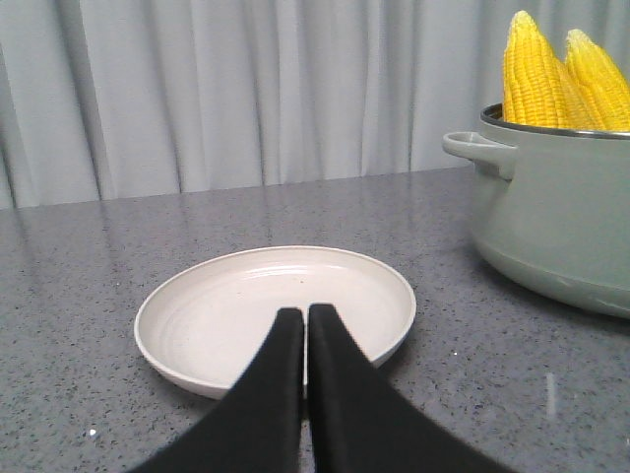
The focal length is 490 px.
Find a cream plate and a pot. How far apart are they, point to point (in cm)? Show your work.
Cream plate: pixel (202, 325), depth ≈ 36.4 cm
Pot: pixel (549, 224), depth ≈ 33.4 cm
Offset across the image ≈ 25.4 cm
Depth offset = 36.4 - 33.4 = 3.0 cm
Distance = sqrt(offset across the image^2 + depth offset^2) = sqrt(25.4^2 + 3.0^2) = 25.6 cm
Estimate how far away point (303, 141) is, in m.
0.76
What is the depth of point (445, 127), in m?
0.78
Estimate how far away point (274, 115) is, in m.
0.75
